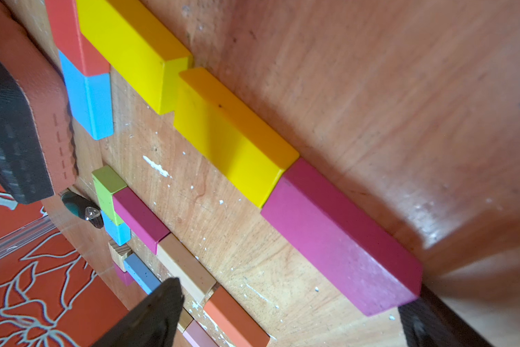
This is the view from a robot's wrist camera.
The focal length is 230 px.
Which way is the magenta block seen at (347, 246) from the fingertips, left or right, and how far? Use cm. 2.0 centimeters to the right
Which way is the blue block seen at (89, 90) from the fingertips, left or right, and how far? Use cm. 13.1 centimeters to the left
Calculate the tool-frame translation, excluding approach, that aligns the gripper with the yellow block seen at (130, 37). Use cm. 7.1 centimeters to the left, 8.7 centimeters up
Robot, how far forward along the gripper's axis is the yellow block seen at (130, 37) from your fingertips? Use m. 0.048 meters
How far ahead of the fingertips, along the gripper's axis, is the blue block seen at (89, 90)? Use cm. 8.6 centimeters
